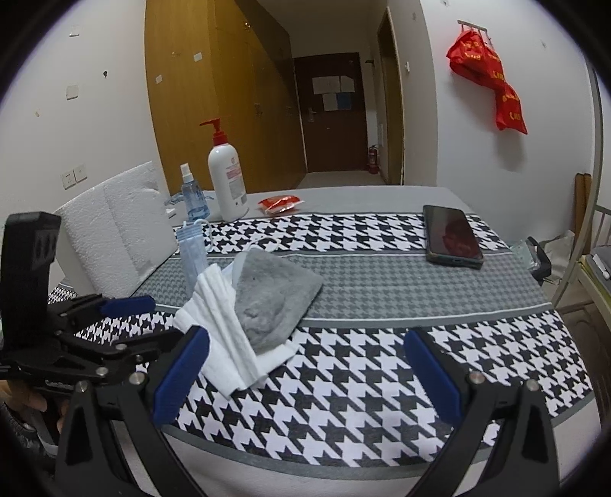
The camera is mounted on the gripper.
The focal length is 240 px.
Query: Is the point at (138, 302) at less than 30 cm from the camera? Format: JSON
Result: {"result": true}
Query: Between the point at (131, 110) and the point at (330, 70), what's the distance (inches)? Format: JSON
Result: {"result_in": 120.3}
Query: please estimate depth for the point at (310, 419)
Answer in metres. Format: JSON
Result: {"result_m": 0.131}
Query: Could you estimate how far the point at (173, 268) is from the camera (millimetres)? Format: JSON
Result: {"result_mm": 316}
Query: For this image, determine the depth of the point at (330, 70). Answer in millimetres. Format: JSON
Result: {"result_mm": 2764}
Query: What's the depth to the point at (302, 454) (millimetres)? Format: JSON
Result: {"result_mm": 109}
